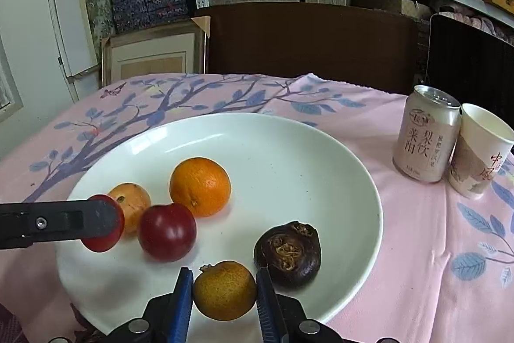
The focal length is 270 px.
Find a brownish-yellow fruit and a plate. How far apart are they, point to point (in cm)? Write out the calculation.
Brownish-yellow fruit: pixel (224, 291), depth ≈ 11.1 cm
Plate: pixel (288, 171), depth ≈ 24.9 cm
Offset across the image ≈ 9.2 cm
Depth offset = 24.9 - 11.1 = 13.8 cm
Distance = √(offset across the image² + depth offset²) = √(9.2² + 13.8²) = 16.6 cm
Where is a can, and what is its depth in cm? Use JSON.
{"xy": [429, 131], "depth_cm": 19.2}
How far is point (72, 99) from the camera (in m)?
1.201
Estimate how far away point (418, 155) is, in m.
0.214
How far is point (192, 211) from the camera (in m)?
0.199
